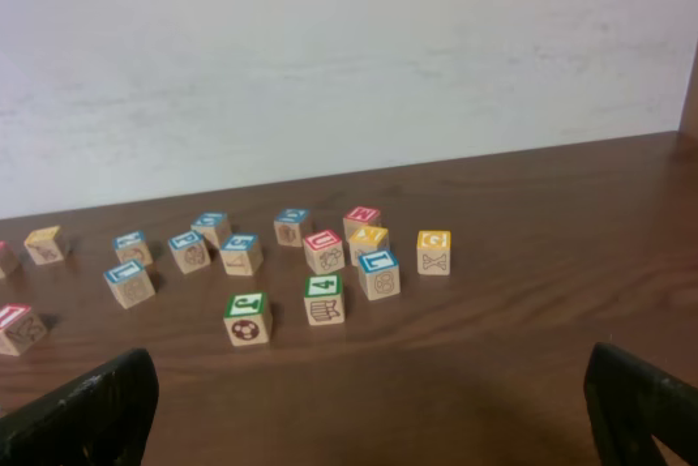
Q1. How far ahead of the fingertips is the wooden cube @ column 12, row 328, measured along the gripper's pointing direction? (in metres) Just the number.
A1. 0.21

Q2. Should the TCP slide left or right to align with the wooden cube @ column 12, row 328?
A2. left

